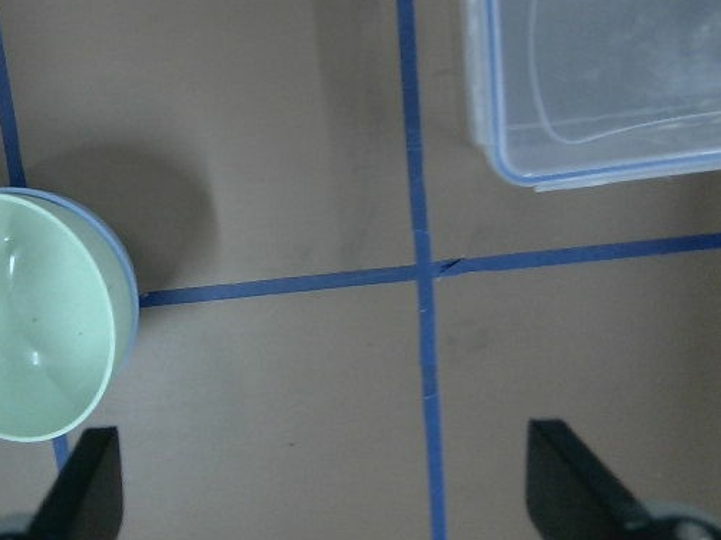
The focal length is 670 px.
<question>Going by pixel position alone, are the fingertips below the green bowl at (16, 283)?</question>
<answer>yes</answer>
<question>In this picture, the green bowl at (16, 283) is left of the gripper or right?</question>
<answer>left</answer>
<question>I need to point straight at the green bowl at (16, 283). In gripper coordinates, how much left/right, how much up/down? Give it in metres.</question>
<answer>left by 0.168, down by 0.023</answer>
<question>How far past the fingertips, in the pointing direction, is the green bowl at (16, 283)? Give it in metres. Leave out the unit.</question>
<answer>0.248</answer>
